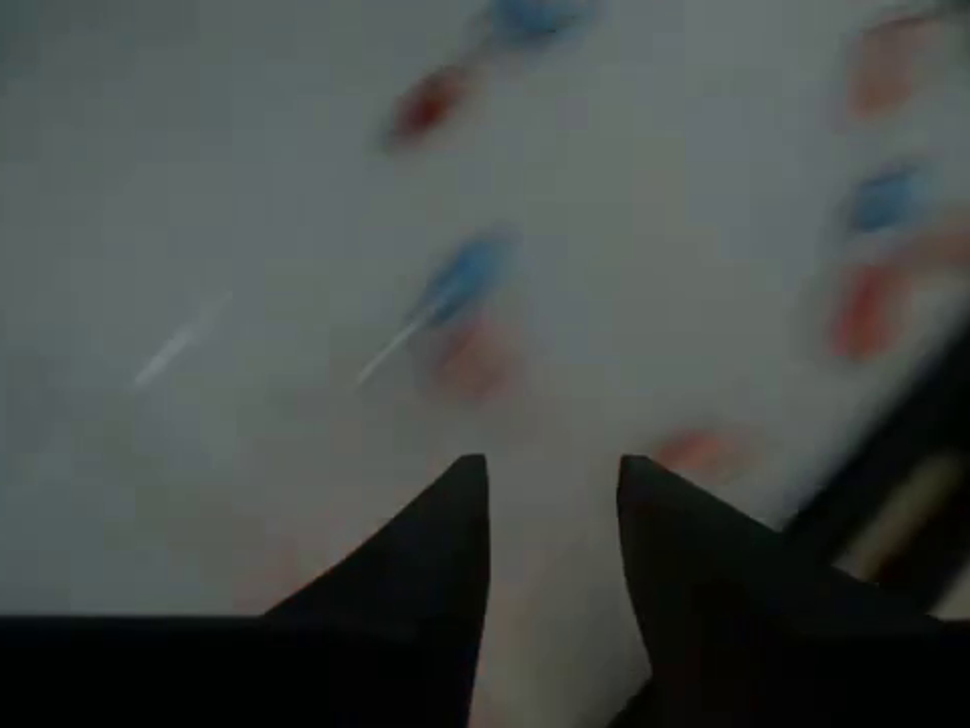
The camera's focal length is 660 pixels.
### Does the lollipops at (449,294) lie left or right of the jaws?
The answer is left.

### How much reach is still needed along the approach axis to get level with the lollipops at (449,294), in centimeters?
About 17.0 centimeters, forward only.

